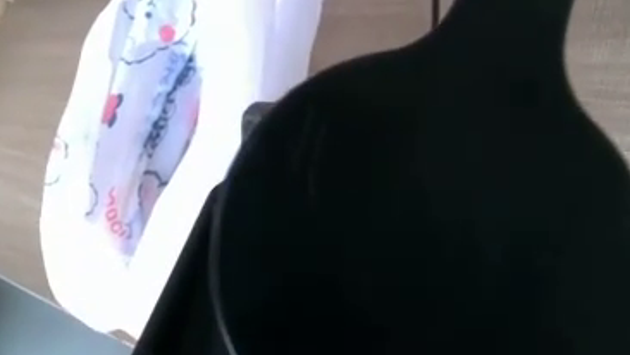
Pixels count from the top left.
which is deeper pixel 19,262 or the bag at 169,104

Pixel 19,262

is pixel 229,71 further away than 30 inches from cam
(Y/N)

N

Tell me how much more distant pixel 171,124 is than pixel 136,280. Give it in inches.

5.5 inches

Given pixel 234,52 and pixel 21,324, return the one closer to the camera.

Pixel 234,52

